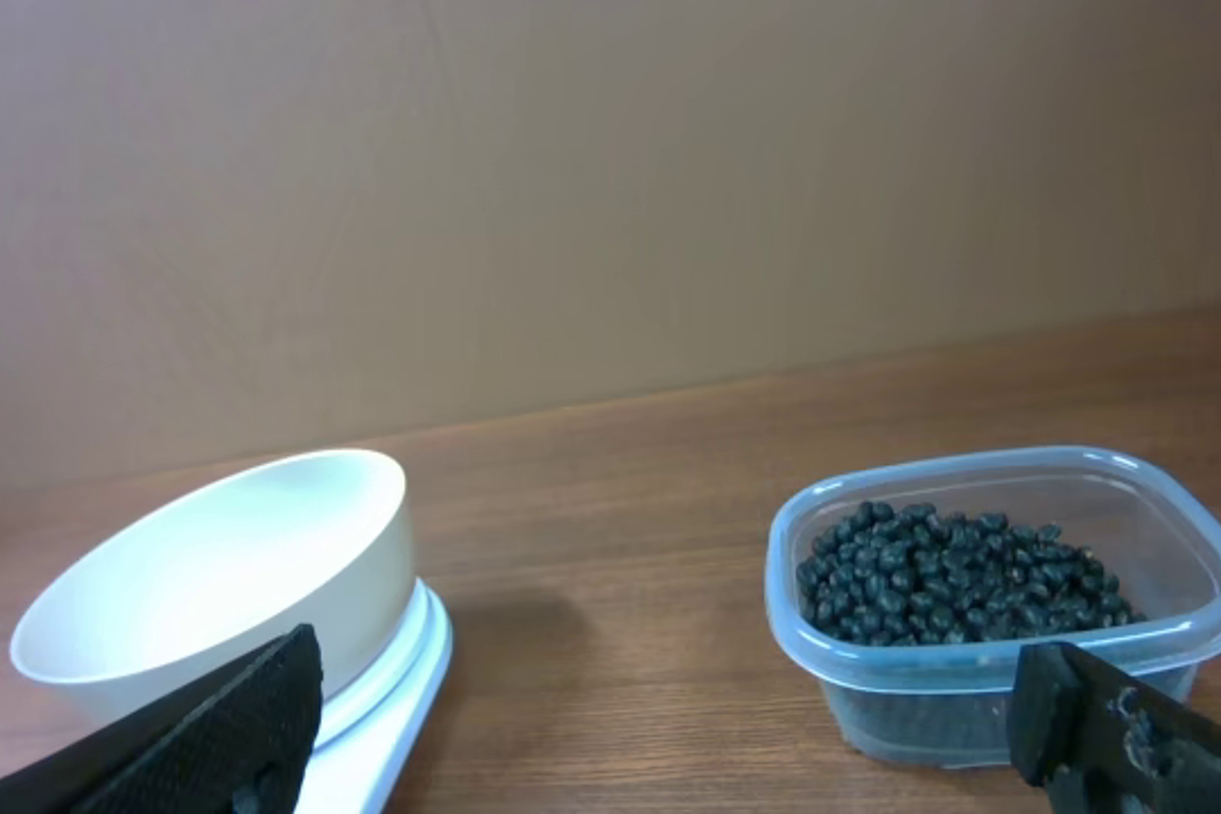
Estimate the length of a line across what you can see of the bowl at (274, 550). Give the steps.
Physical size ~ 16.5 cm
Edges: (31, 607), (413, 564)
Size in the image = sqrt((413 - 31)**2 + (607 - 564)**2) = 384 px
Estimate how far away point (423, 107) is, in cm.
56.1
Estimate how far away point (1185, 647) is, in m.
0.220
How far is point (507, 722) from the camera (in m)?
0.340
